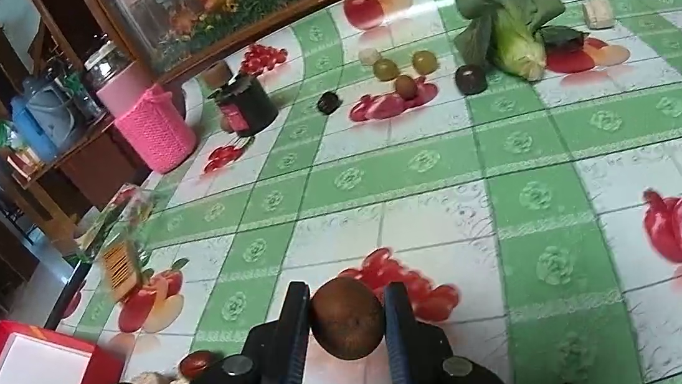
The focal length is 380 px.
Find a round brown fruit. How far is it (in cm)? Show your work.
Position in the image: (346, 311)
Edges: (317, 290), (375, 348)
Size in pixels = sqrt((375 - 317)^2 + (348 - 290)^2) = 82 px
Actual size: about 2.5 cm
Distance from the camera = focal length * actual size / size in pixels = 380 * 2.5 / 82 = 11.6 cm
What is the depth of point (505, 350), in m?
0.15
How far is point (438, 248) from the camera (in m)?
0.21
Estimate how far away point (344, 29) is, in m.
0.47
